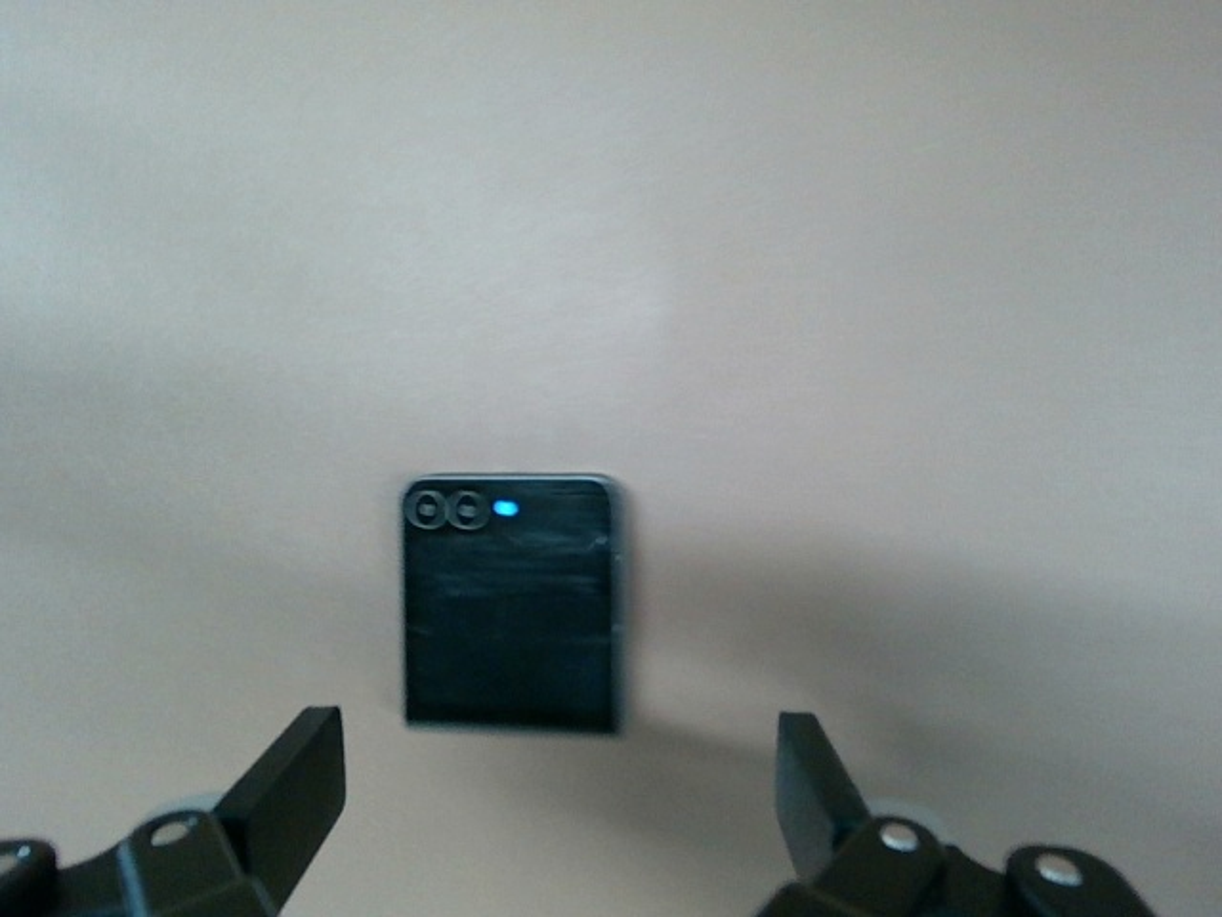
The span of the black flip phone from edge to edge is 0.07 meters.
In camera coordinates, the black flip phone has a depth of 0.24 meters.
